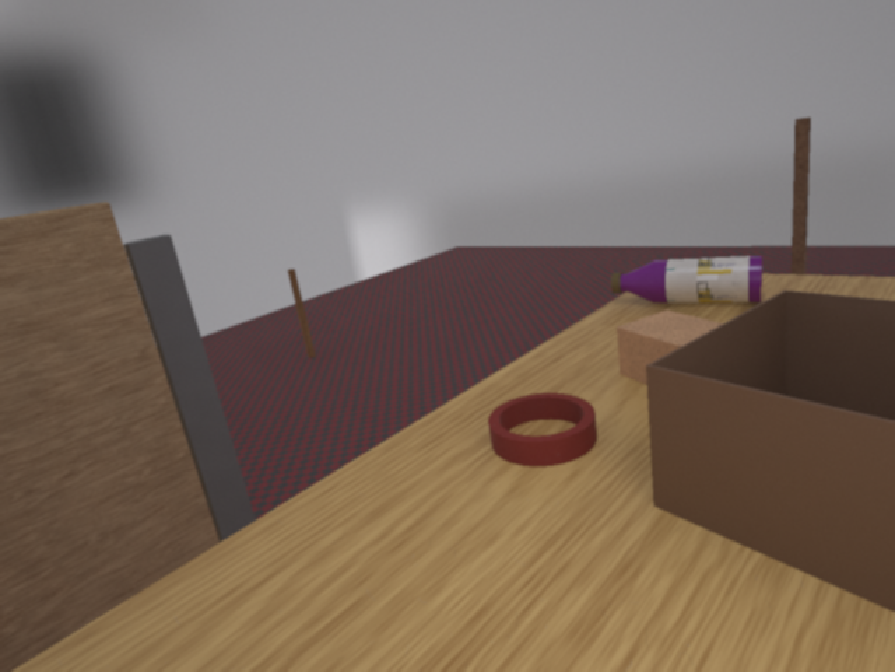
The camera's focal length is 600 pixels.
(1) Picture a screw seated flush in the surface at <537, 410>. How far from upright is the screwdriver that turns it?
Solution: 90°
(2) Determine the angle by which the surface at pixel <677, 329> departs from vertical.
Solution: 90°
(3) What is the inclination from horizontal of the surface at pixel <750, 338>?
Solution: 90°
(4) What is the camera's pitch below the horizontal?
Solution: 18°
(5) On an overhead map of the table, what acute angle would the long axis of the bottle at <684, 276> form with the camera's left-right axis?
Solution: 27°
